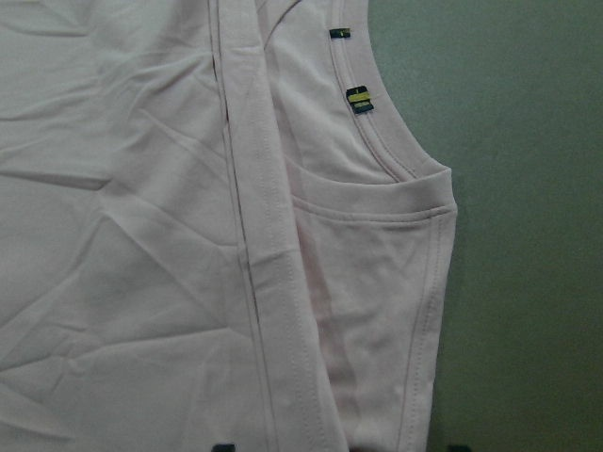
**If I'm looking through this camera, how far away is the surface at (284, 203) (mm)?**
225 mm

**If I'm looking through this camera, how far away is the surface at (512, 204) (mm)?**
218 mm

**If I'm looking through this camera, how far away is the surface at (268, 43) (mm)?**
265 mm

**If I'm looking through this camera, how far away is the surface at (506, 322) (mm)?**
197 mm

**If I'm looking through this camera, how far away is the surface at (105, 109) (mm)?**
255 mm

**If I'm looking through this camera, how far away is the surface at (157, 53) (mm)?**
267 mm

